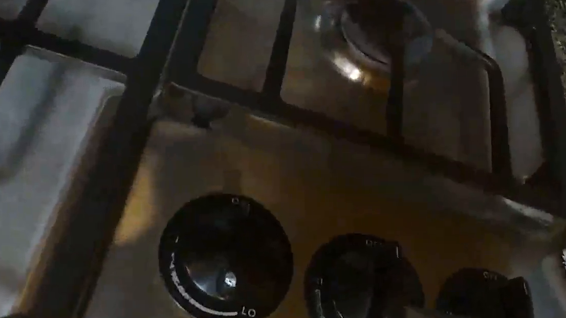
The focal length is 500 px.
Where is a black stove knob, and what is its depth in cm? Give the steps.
Location: (226, 254)
Opposite edges: (180, 209), (271, 311)
Apparent size = sqrt((271 - 180)^2 + (311 - 209)^2) = 137 px
Real size: about 6.7 cm
Distance from the camera = focal length * real size / apparent size = 500 * 6.7 / 137 = 24.5 cm
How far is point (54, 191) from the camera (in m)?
0.263
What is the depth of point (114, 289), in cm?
23.1
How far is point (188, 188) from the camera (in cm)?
26.0
